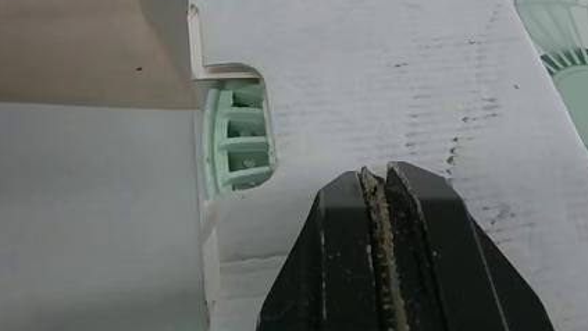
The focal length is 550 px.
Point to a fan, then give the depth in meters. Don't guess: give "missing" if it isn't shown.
<234, 156>, 0.111 metres
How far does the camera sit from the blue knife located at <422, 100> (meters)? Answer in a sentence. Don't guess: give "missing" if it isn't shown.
missing
